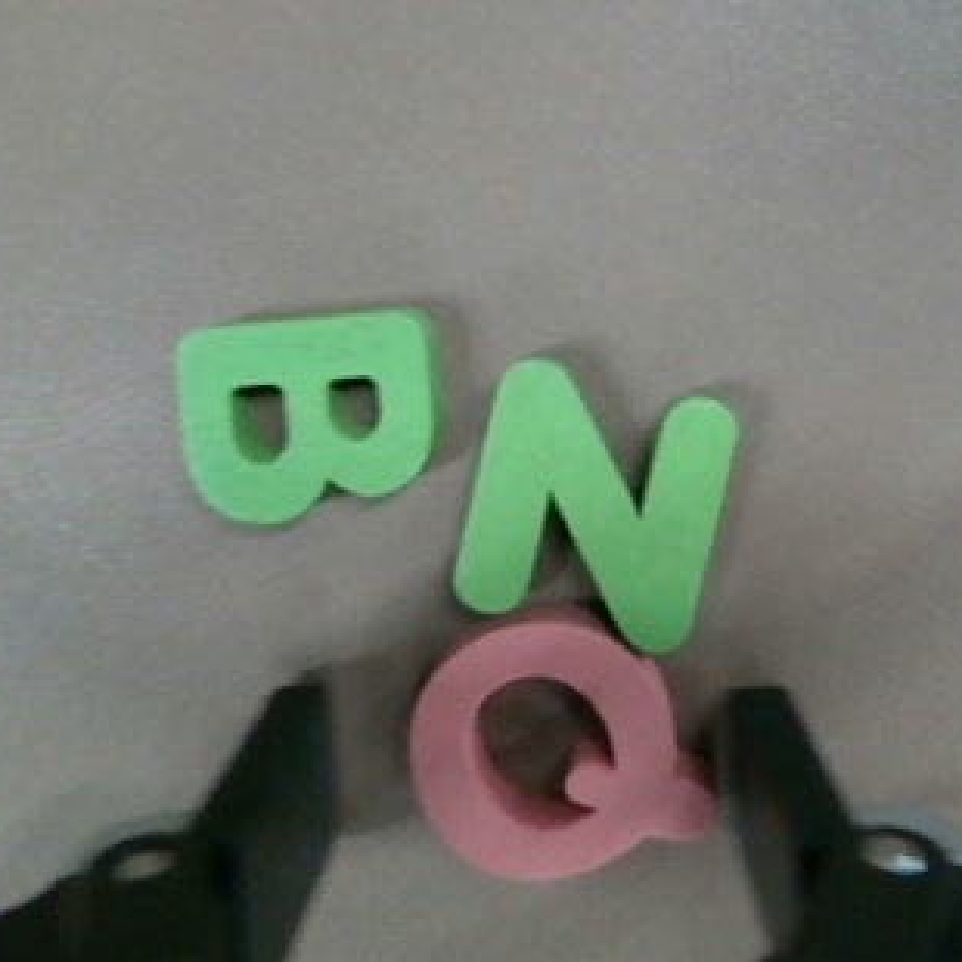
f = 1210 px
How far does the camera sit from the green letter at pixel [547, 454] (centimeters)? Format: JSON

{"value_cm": 14.6}

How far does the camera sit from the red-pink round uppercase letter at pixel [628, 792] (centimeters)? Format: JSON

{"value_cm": 14.7}

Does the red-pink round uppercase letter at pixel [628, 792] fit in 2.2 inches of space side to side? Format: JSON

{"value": true}

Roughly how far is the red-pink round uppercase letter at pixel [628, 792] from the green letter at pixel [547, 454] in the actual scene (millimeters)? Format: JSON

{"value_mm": 43}

